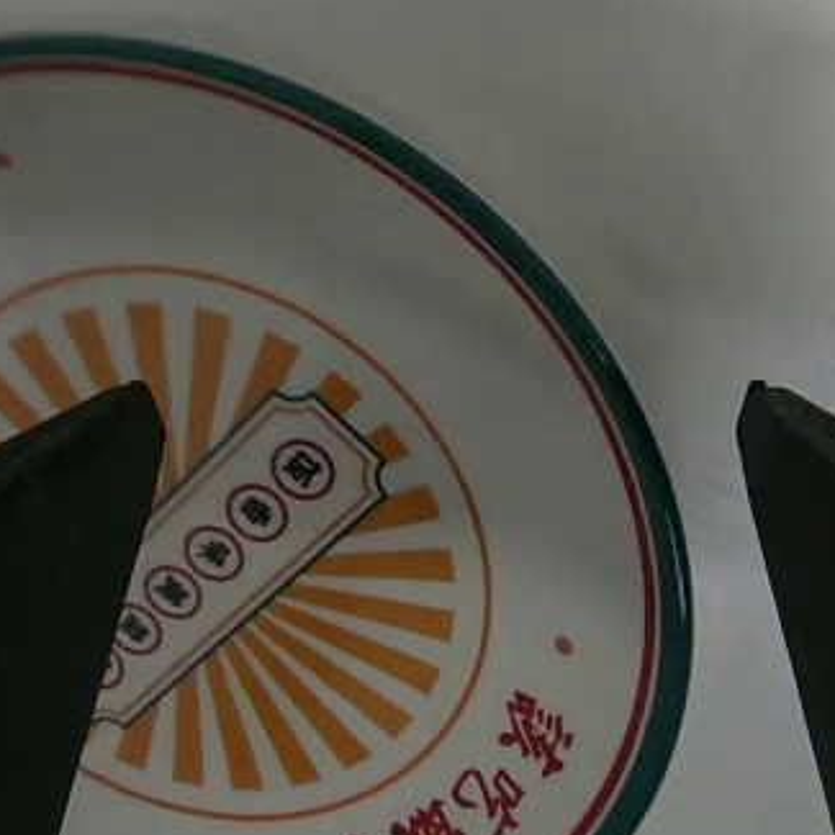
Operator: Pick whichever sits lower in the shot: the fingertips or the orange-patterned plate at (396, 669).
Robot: the orange-patterned plate at (396, 669)
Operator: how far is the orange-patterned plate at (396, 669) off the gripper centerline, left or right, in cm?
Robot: 1.2 left
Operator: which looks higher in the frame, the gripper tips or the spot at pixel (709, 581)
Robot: the gripper tips
